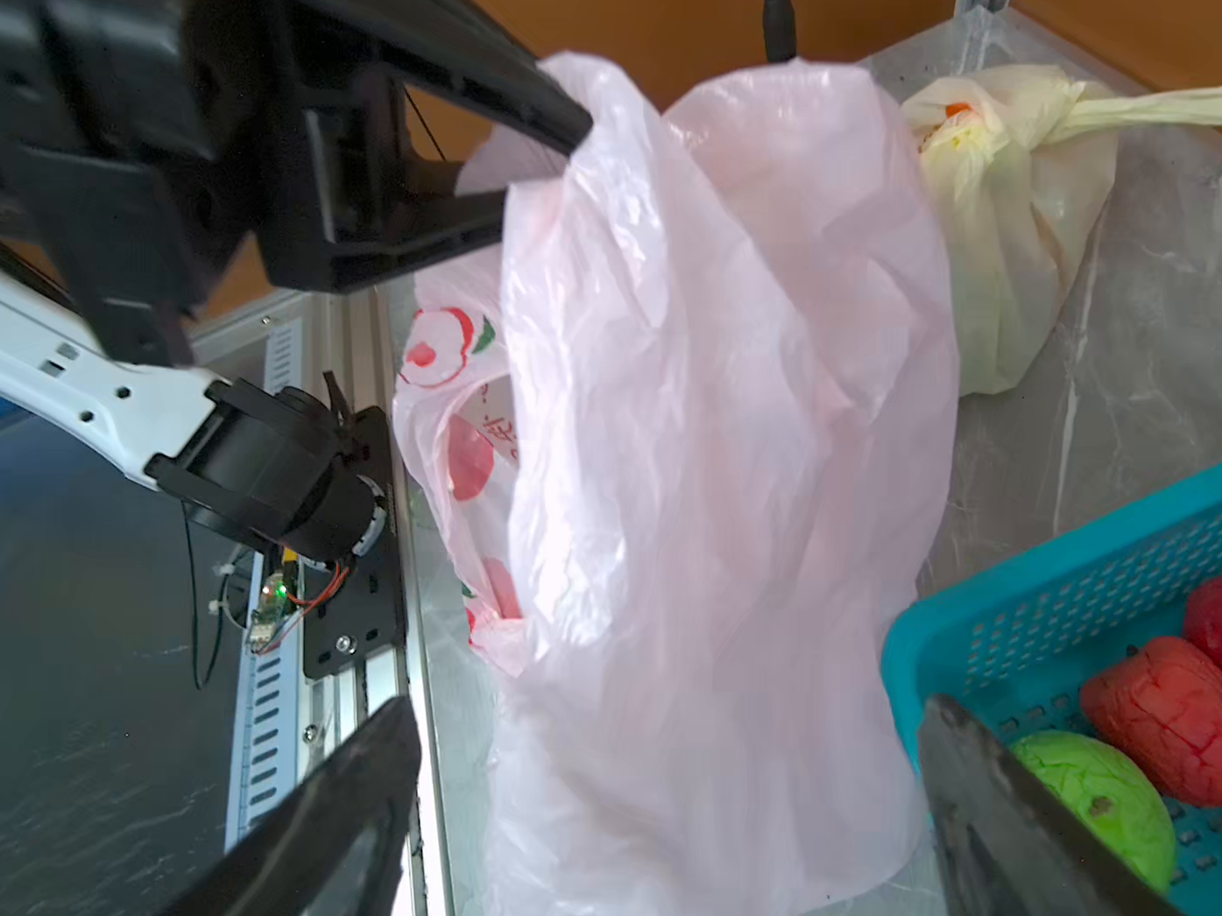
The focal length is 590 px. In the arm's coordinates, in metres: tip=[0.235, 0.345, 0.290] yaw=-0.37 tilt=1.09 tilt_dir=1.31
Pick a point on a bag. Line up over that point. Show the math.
Bag: pixel (1014, 136)
Going straight down, the gripper lands at: (771, 814)
Gap right in the picture ≈ 0.184 m
Gap up in the picture ≈ 0.318 m
Picture right, in the arm's axes = (cos(yaw), sin(yaw)) = (cos(-0.37), sin(-0.37)) = (0.932, -0.362)
Picture up, in the arm's axes = (-sin(yaw), cos(yaw)) = (0.362, 0.932)
Move = gap right * picture right + gap up * picture up = 0.184 * (0.932, -0.362) + 0.318 * (0.362, 0.932) = (0.287, 0.230) m
Target = tip + move = (0.235, 0.345) + (0.287, 0.230) = (0.522, 0.575) m
Length of the move = sqrt(0.287^2 + 0.230^2) = 0.368 m
Lined up before the move (within 0.02 m)? 0.368 >= 0.02, so no
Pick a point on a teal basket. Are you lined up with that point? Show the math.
Teal basket: pixel (1014, 636)
Going straight down, the gripper lands at: (771, 814)
Gap right in the picture ≈ 0.125 m
Gap up in the picture ≈ 0.065 m
Picture right, in the arm's axes = (cos(yaw), sin(yaw)) = (cos(-0.37), sin(-0.37)) = (0.932, -0.362)
Picture up, in the arm's axes = (-sin(yaw), cos(yaw)) = (0.362, 0.932)
Move = gap right * picture right + gap up * picture up = 0.125 * (0.932, -0.362) + 0.065 * (0.362, 0.932) = (0.140, 0.015) m
Target = tip + move = (0.235, 0.345) + (0.140, 0.015) = (0.375, 0.360) m
Length of the move = sqrt(0.140^2 + 0.015^2) = 0.141 m
Lined up (within 0.02 m)? 0.141 >= 0.02, so no
